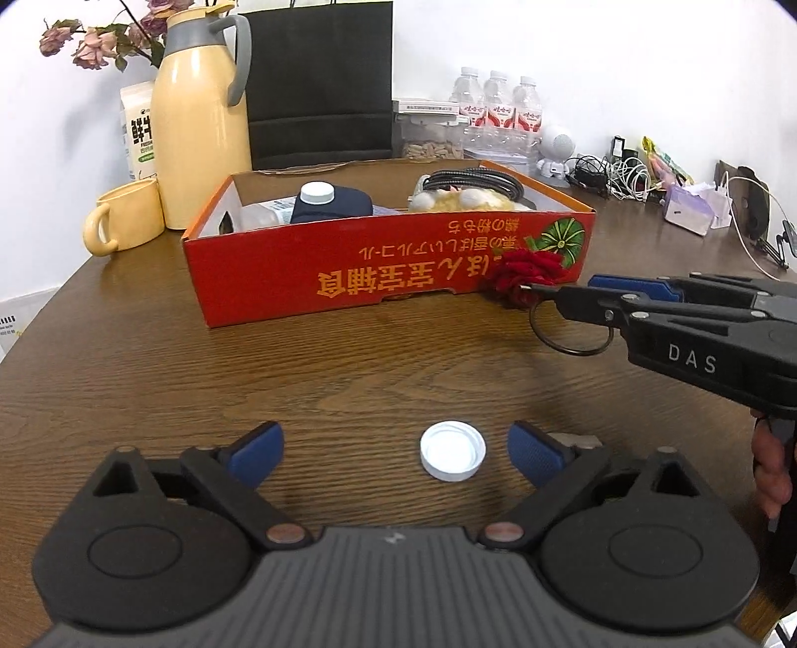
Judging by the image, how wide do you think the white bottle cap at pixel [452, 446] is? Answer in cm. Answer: 3.1 cm.
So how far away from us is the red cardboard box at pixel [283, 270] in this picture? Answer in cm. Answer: 23.8 cm.
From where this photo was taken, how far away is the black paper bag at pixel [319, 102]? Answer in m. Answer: 0.498 m.
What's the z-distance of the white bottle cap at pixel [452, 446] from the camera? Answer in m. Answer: 0.170 m.
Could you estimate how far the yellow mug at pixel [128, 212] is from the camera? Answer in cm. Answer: 37.1 cm.
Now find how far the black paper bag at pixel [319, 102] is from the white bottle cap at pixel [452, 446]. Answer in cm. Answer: 55.2 cm.
